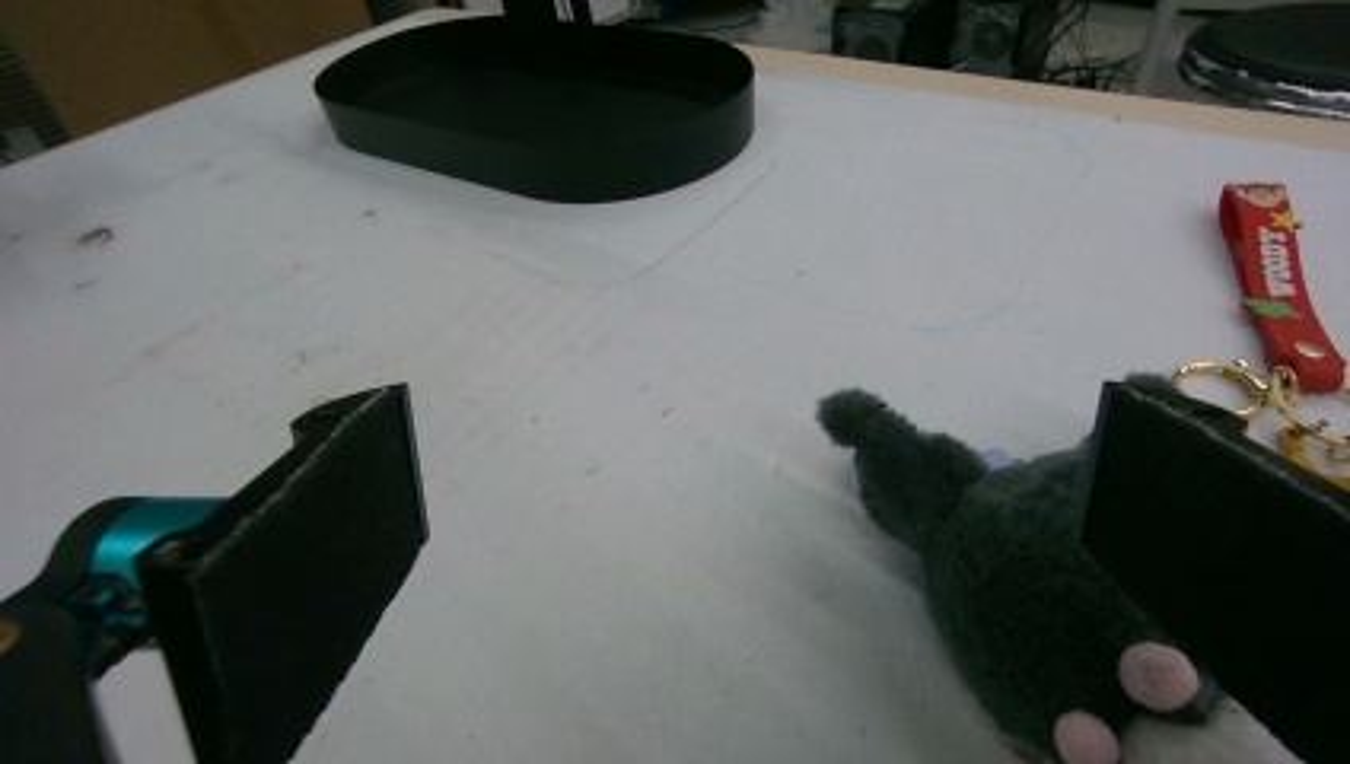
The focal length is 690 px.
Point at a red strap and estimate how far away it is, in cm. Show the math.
Pixel: (1275, 278)
Opposite edges: (1244, 300), (1304, 280)
Size in pixels = √((1304 - 1244)² + (300 - 280)²) = 63 px
Actual size ≈ 2.2 cm
Depth = focal length × actual size / size in pixels = 690 × 2.2 / 63 = 24.1 cm
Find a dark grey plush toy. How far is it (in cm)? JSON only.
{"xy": [1020, 587], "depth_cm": 12.5}
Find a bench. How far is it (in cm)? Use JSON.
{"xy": [606, 396], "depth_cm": 23.5}
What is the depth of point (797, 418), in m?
0.22
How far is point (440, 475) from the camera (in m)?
0.22
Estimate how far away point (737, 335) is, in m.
0.25
